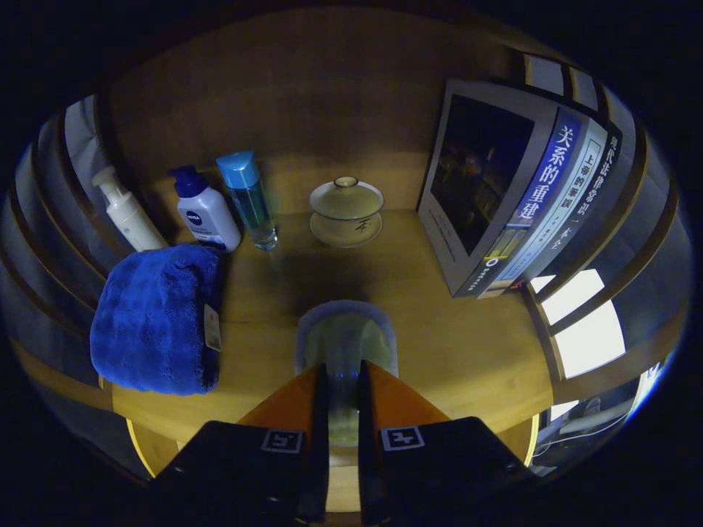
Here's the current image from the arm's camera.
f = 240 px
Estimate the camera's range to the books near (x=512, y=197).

Somewhere near 140 millimetres.

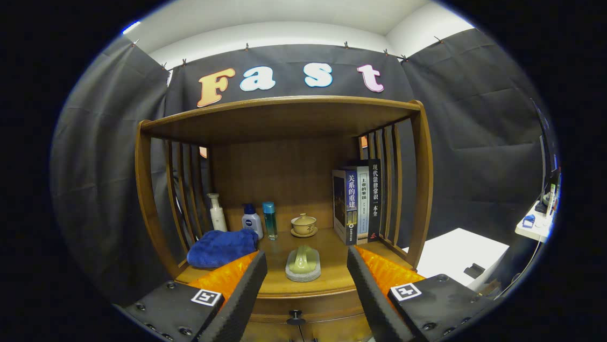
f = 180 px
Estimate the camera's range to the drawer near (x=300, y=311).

Somewhere near 244 millimetres.

